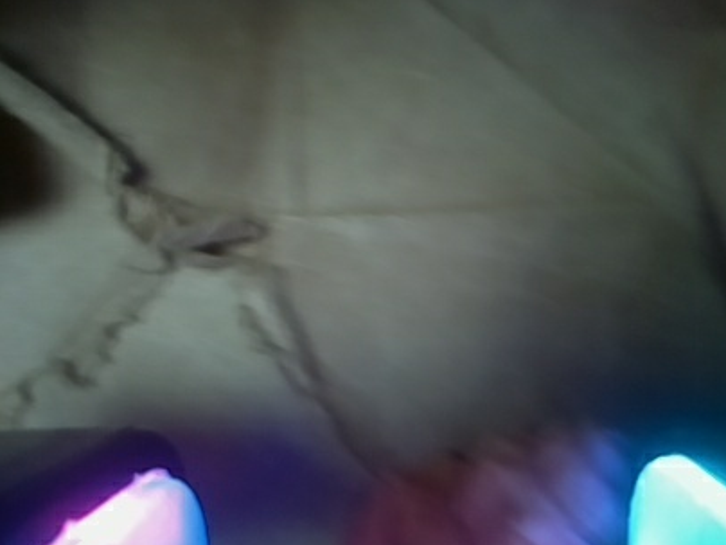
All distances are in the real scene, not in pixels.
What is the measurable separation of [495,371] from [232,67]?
59mm

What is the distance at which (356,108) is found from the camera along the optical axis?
89mm

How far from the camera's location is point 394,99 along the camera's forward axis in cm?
8.8

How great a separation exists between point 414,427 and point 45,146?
69 millimetres

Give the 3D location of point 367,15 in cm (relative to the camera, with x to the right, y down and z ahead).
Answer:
(0.1, -3.9, 8.9)

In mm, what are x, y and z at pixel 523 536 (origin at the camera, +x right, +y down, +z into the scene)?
(23, 38, 83)

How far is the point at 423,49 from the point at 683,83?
0.131 feet

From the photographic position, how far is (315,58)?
0.089 m

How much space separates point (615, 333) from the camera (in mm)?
84

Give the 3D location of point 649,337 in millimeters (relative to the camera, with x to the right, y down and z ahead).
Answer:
(42, 10, 84)

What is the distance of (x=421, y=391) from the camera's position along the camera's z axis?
0.085 m

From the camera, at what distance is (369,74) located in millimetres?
89

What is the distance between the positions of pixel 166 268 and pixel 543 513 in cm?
6.5

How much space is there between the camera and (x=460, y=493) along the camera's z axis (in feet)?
0.276

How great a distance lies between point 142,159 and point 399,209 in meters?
0.038

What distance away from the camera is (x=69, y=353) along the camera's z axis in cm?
8.9

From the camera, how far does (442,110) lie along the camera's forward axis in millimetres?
88

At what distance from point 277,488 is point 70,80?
0.218 ft
